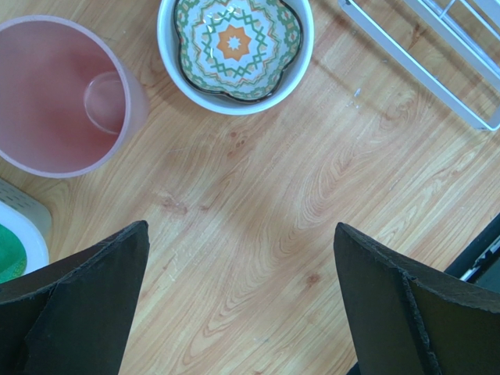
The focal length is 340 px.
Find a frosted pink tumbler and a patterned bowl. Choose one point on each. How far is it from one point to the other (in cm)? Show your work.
Frosted pink tumbler: pixel (58, 101), depth ≈ 26.6 cm
Patterned bowl: pixel (239, 34), depth ≈ 28.7 cm
Gap across the image ≈ 15.6 cm
Depth gap = 28.7 - 26.6 = 2.1 cm
Total distance = sqrt(gap across the image^2 + depth gap^2) = sqrt(15.6^2 + 2.1^2) = 15.7 cm
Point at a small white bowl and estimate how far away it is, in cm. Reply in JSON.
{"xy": [216, 103], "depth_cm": 26.2}
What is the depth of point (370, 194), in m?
0.348
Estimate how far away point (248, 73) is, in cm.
29.3
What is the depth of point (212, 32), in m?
0.284
